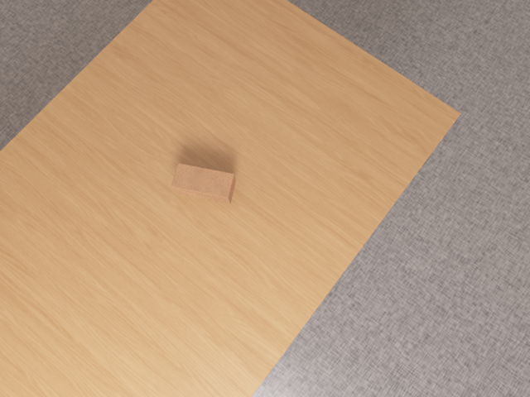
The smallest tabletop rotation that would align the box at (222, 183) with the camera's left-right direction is 12 deg.
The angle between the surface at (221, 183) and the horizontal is 0 deg.
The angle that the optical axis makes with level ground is 75 deg.
